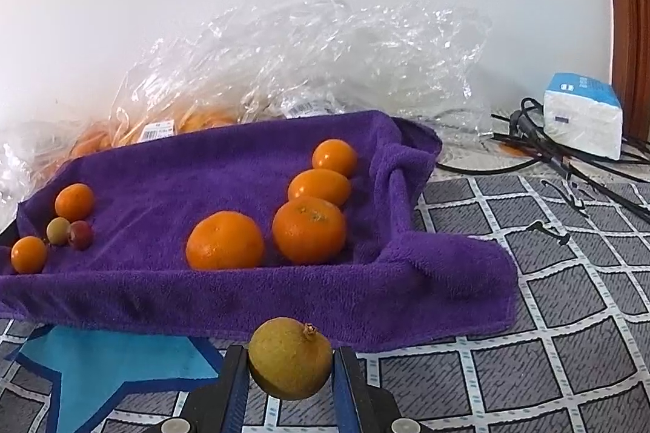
With only the camera's flash as light, would the greenish-brown round fruit near (59, 226) receive more flash light than the brownish-green fruit near (291, 360)?
Answer:
no
The arm sets a ruler down so it separates the brownish-green fruit near (291, 360) from the greenish-brown round fruit near (59, 226). Which side of the ruler is the greenish-brown round fruit near (59, 226) on in the image, left or right?
Answer:
left
If the arm was aimed at the brownish-green fruit near (291, 360) but stopped at the greenish-brown round fruit near (59, 226), on which side of its target did it miss, right or left?
Answer:
left
